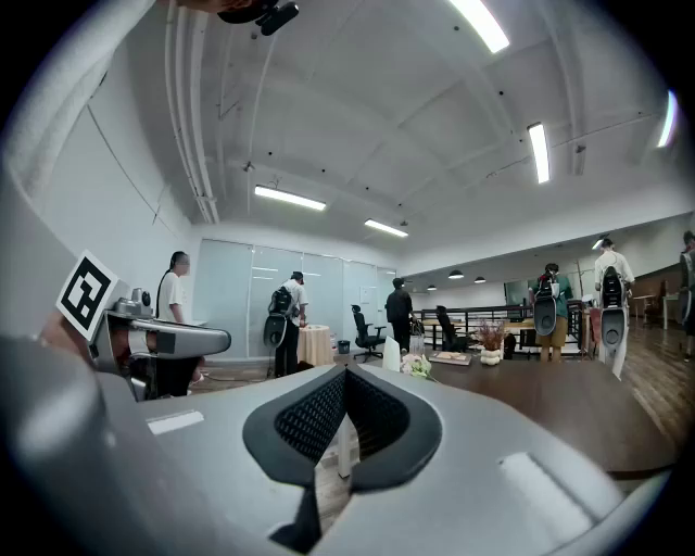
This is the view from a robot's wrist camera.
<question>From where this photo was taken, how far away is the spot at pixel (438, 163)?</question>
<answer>~250 cm</answer>
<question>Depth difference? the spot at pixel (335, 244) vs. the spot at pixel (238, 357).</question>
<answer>~144 cm</answer>
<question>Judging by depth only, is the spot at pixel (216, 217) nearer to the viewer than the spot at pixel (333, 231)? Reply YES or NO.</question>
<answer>YES</answer>
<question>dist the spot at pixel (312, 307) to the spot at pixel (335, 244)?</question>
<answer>~166 cm</answer>
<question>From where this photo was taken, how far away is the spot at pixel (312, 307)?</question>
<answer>~354 cm</answer>
